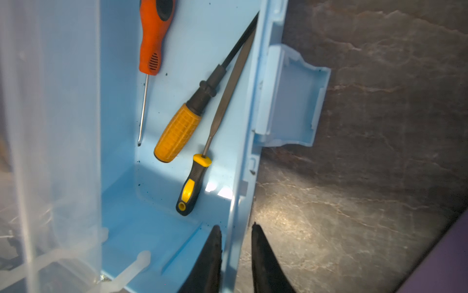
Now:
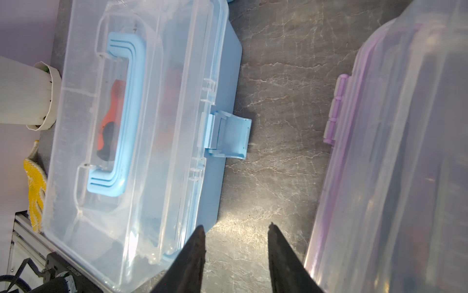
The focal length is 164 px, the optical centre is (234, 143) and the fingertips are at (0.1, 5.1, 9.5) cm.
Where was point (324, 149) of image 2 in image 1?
[446, 202]
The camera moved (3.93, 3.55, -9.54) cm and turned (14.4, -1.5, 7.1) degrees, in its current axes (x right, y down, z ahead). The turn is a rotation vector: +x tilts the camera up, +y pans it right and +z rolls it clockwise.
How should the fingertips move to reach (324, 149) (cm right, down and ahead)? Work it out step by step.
Same point in image 1: (446, 202)
Lens distortion: small
With the camera's turn undone = (446, 202) rotated by (-14.4, 1.5, -7.1) degrees = (493, 224)
Shift in x = 493 - 324 = 169 px
Pixels from centre = 493 - 234 = 259 px
Depth = (focal length * move right - pixels from centre * move ahead) / shift = (164 * 3.93 - 259 * (-9.54)) / 169 = (644.52 - (-2470.86)) / 169 = 3115.38 / 169 = 18.4 cm
Right of the camera = (x - centre x) * depth / focal length = (324 - 234) * 18.4 / 164 = 10.1 cm
Down from the camera = (y - centre y) * depth / focal length = (149 - 143) * 18.4 / 164 = 0.7 cm
Offset = (right, down, depth) - fingertips = (10.1, 0.7, 18.4) - (0.1, 5.1, 9.5) = (10.0, -4.4, 8.9) cm
If I closed now, would that point be between the fingertips? no
